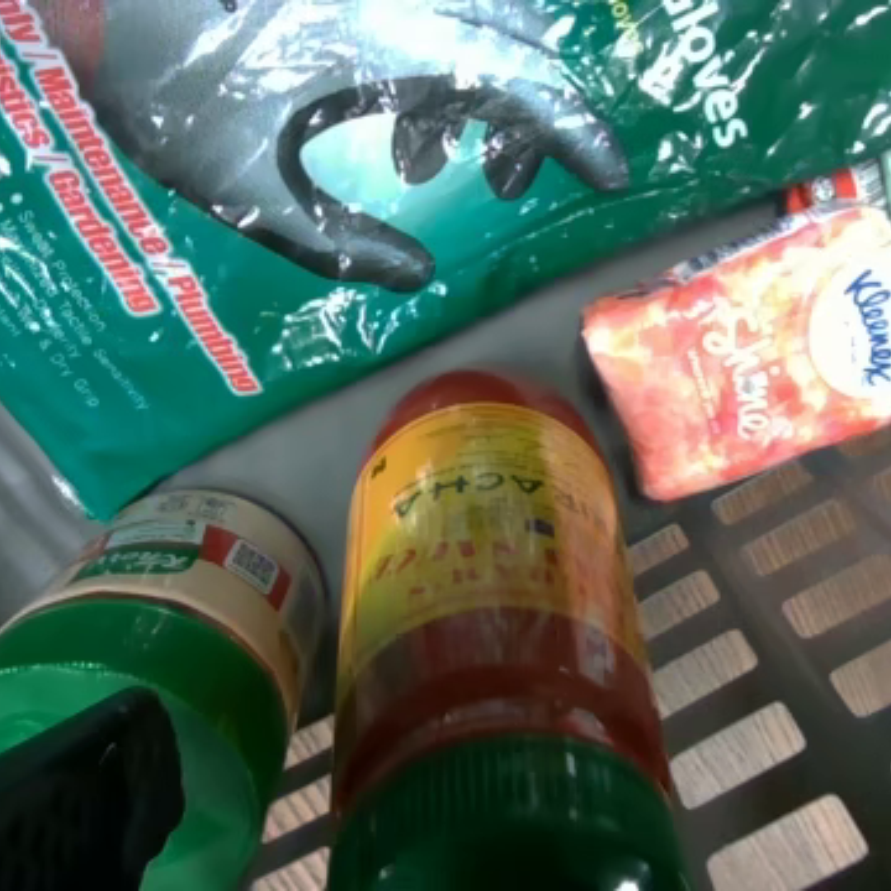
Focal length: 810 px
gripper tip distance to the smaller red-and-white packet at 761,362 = 5.1 inches
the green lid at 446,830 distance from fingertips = 0.6 inches
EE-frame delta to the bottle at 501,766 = 0.2 inches to the left, 0.1 inches down, 0.1 inches back
